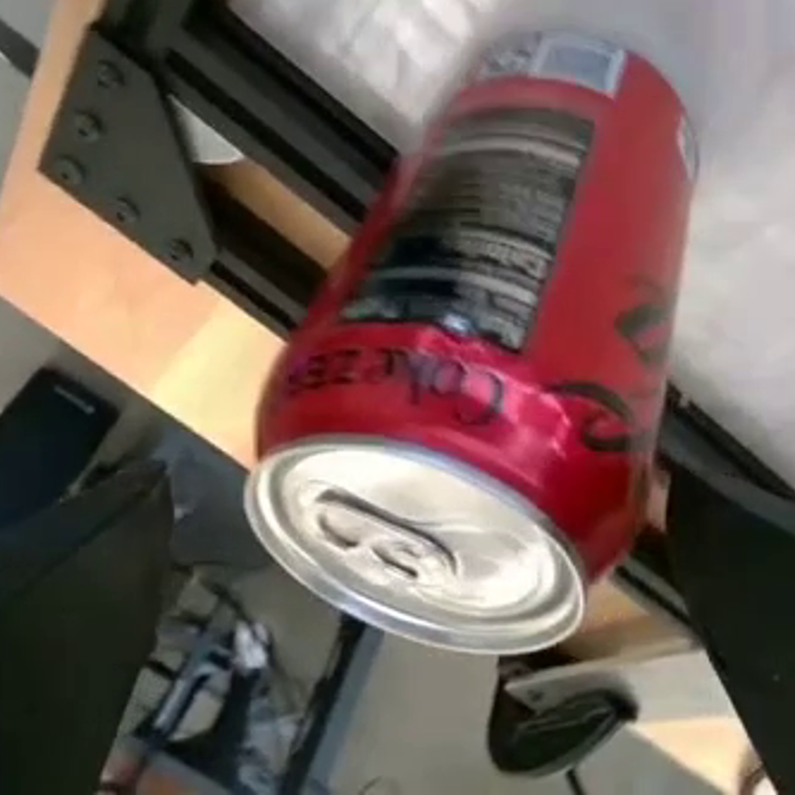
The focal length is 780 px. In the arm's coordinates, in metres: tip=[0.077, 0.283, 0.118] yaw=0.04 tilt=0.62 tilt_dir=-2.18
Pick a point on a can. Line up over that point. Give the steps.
Can: pixel (466, 390)
Where the gripper would land: (424, 507)
Error right in the picture ≈ 0.002 m
Error up in the picture ≈ 0.018 m
Picture right, in the arm's axes = (cos(yaw), sin(yaw)) = (cos(0.04), sin(0.04)) = (0.999, 0.040)
Picture up, in the arm's axes = (-sin(yaw), cos(yaw)) = (-0.040, 0.999)
Move = error right × picture right + error up × picture up = 0.002 × (0.999, 0.040) + 0.018 × (-0.040, 0.999) = (0.001, 0.018) m
Target = tip + move = (0.077, 0.283) + (0.001, 0.018) = (0.078, 0.301) m
Length of the move = √(0.001² + 0.018²) = 0.018 m
Lined up to begin with (within 0.02 m)? 0.018 < 0.02, so yes
